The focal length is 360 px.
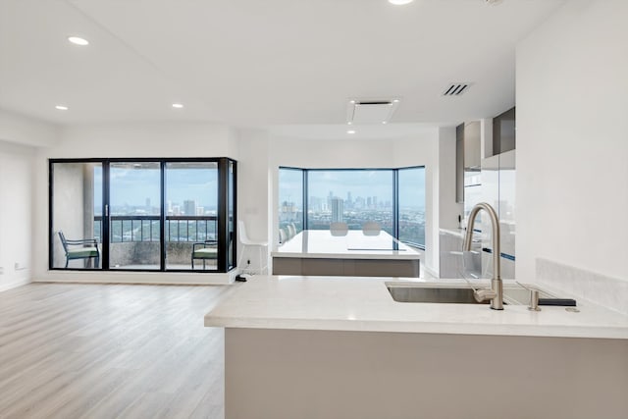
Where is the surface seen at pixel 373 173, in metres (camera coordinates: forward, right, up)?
(7.79, 1.27, 0.78)

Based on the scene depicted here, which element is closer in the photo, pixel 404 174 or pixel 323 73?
pixel 323 73

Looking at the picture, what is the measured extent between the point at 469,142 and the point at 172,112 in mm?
4105

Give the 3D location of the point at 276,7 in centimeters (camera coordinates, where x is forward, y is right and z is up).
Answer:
(194, -20, 108)

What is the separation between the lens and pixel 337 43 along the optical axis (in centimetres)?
236

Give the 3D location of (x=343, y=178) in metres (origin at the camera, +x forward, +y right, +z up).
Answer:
(7.87, 0.65, 0.68)

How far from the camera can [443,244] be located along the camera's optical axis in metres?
5.63

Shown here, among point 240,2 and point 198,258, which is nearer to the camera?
point 240,2

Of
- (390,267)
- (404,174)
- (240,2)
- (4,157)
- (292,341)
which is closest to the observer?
(292,341)

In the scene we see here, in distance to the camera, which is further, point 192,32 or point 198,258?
point 198,258

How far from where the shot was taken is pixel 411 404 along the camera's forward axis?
1396 millimetres

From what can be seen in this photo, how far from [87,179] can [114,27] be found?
476 centimetres

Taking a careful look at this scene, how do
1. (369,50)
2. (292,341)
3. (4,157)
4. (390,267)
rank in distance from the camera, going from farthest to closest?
(4,157)
(390,267)
(369,50)
(292,341)

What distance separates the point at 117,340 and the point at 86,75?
258 centimetres

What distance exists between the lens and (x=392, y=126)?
6.06 m

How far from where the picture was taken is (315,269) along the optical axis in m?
3.23

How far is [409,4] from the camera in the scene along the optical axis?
190 centimetres

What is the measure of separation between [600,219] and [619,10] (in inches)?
32.7

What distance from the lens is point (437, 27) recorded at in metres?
2.15

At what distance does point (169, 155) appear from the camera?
229 inches

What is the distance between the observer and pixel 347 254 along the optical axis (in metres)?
3.15

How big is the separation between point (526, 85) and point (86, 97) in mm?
4605

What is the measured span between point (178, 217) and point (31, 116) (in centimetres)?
248
